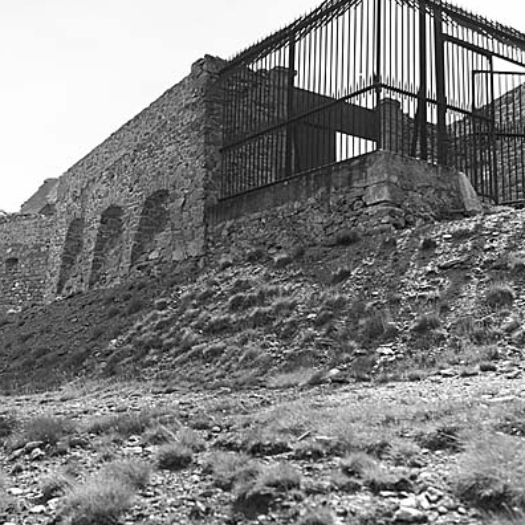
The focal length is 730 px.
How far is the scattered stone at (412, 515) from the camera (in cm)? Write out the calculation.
Edge pixels: (394, 513), (427, 517)
Actual span: about 18.6 cm
Apparent span = sqrt((427 - 394)^2 + (517 - 513)^2) = 33 px
Distance from the camera = focal length * actual span / apparent span = 730 * 18.6 / 33 = 411.5 cm
